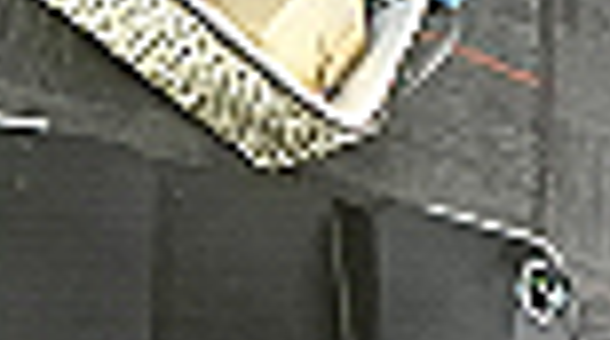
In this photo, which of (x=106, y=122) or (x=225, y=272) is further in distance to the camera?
(x=106, y=122)

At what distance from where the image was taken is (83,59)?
758mm

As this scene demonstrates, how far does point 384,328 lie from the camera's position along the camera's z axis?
0.565 m

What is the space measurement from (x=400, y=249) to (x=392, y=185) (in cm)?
37.5

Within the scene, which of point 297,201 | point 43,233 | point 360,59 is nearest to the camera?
point 43,233

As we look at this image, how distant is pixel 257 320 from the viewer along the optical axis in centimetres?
52.9

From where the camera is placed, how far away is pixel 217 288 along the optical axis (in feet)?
1.704

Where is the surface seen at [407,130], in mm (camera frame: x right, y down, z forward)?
(137, -53, 1006)

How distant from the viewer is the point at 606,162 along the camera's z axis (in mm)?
1235

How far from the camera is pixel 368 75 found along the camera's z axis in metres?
0.782

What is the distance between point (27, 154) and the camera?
1.422 ft

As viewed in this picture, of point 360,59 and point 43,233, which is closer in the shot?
point 43,233

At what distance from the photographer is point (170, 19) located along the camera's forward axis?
2.226ft

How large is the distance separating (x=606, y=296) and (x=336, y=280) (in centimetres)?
73.7

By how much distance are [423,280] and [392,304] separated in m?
0.041

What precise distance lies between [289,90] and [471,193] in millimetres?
442

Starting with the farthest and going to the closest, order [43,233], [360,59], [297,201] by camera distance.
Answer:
[360,59]
[297,201]
[43,233]

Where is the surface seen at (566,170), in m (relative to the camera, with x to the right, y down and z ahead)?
(0.403, 0.003, 1.173)

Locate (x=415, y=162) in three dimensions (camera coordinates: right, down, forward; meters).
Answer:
(0.148, -0.009, 1.002)

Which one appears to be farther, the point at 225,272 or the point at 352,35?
the point at 352,35

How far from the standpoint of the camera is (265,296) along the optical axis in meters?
0.541

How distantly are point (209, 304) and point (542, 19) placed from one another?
900 millimetres

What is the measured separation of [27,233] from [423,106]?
0.710m
